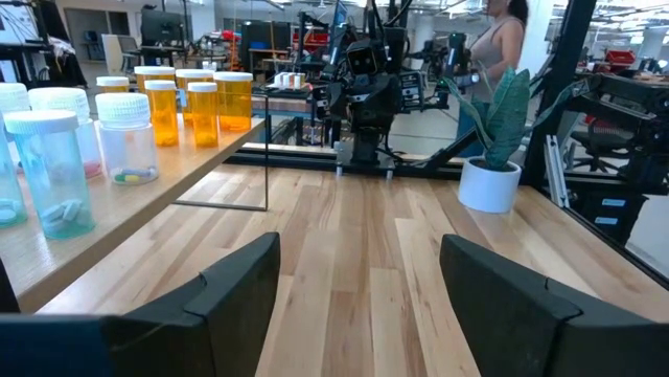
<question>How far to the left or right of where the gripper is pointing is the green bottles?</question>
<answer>Left by 14.8 centimetres</answer>
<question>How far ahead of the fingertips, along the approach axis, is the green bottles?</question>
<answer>Around 5.8 centimetres</answer>
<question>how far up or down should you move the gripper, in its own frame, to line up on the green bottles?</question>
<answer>Up by 0.8 centimetres</answer>
